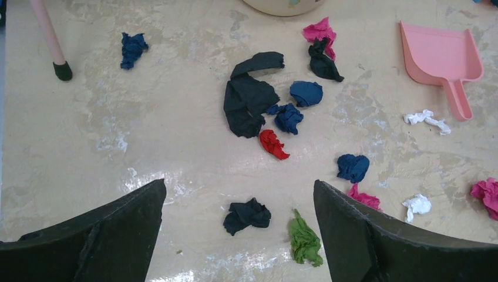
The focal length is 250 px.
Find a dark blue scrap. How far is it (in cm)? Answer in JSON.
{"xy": [353, 164], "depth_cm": 38.8}
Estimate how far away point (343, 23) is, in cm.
45.5
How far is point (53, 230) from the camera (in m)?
0.08
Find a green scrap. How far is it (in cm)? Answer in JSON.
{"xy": [305, 240], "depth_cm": 36.0}
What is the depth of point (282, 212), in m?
0.38
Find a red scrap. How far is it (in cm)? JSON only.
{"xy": [270, 143], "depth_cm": 38.0}
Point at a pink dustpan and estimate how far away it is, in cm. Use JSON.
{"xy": [443, 63], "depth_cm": 46.7}
